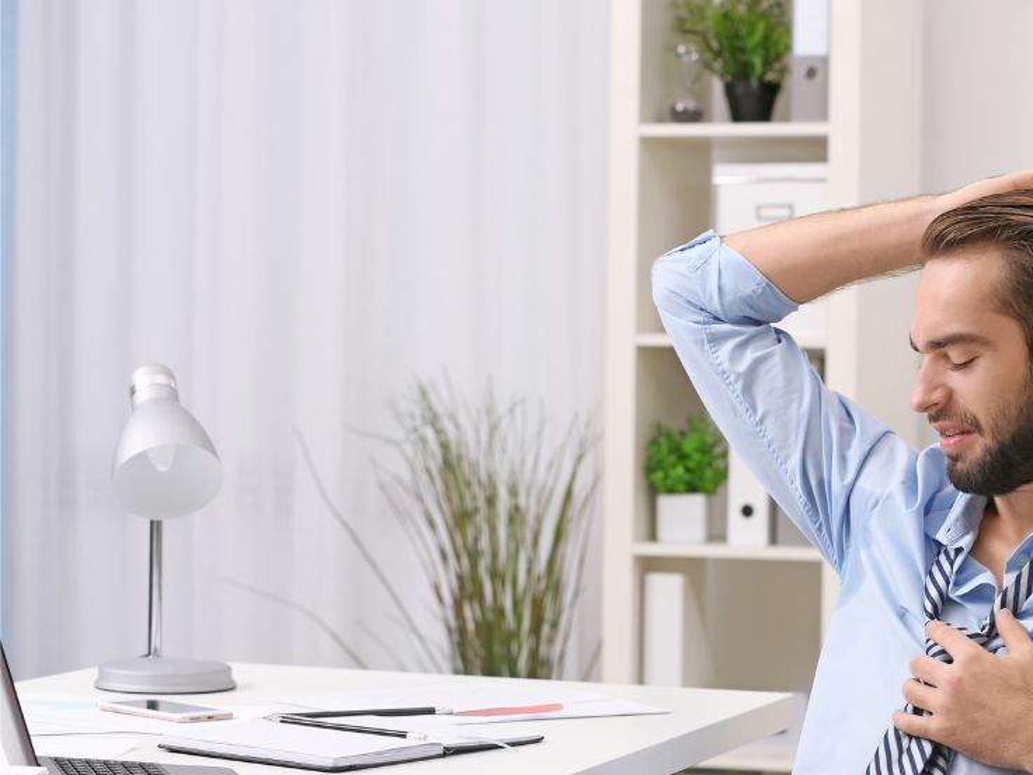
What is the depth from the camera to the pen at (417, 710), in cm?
365.8
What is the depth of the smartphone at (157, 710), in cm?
364.4
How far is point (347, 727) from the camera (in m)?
3.520
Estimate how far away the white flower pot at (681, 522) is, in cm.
481.1
